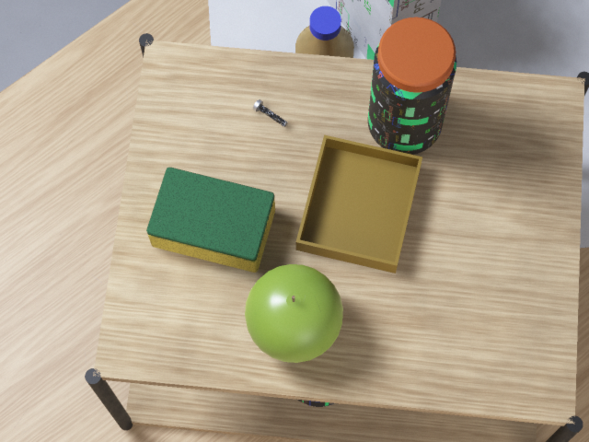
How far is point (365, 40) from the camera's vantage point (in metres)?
1.370

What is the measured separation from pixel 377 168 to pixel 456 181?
70 millimetres

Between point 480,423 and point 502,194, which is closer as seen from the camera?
point 502,194

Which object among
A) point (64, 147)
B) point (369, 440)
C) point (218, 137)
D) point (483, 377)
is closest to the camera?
point (483, 377)

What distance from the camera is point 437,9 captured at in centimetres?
129.4

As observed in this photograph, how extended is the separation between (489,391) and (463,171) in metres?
0.198

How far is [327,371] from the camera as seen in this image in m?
1.073

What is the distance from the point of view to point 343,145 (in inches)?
44.39

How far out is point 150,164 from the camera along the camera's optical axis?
3.734 feet

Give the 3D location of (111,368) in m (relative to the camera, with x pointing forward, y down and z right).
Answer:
(1.075, 0.124, -0.153)

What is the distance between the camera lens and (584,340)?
1.295 m

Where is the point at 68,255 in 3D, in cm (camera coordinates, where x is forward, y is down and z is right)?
(133.1, 3.6, -23.5)

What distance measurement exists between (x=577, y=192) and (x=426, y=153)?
137 mm

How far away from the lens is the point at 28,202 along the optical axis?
4.434ft

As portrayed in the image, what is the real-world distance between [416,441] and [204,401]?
0.694 ft

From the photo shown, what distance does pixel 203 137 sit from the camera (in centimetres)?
114.6

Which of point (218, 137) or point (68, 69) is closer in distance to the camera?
point (218, 137)
